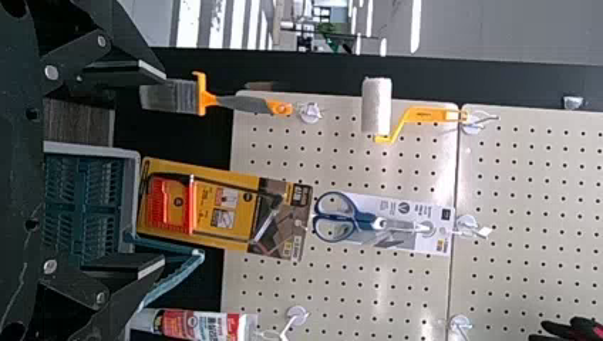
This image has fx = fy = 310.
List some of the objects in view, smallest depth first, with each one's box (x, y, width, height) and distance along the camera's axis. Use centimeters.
1. paint roller: [361, 78, 107, 66]; 43.8 cm
2. teal plastic basket: [43, 153, 81, 113]; 44.7 cm
3. white red adhesive tube: [131, 308, 126, 33]; 45.3 cm
4. white pegboard hook: [363, 219, 72, 27]; 45.3 cm
5. yellow packaged hacksaw: [137, 158, 174, 103]; 48.3 cm
6. white pegboard hook: [449, 315, 25, 26]; 52.6 cm
7. white pegboard hook: [461, 109, 40, 26]; 53.0 cm
8. white pegboard hook: [452, 215, 40, 24]; 53.0 cm
9. beige pegboard: [451, 105, 152, 236]; 53.2 cm
10. beige pegboard: [222, 92, 236, 249]; 53.5 cm
11. white pegboard hook: [296, 102, 27, 22]; 54.0 cm
12. white pegboard hook: [563, 95, 23, 16]; 56.0 cm

